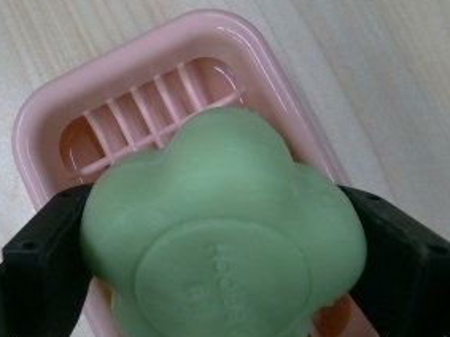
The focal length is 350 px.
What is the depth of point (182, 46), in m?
0.102
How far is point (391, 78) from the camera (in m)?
0.129
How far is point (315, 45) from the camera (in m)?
0.131
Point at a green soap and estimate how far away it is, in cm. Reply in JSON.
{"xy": [225, 248], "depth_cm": 6.3}
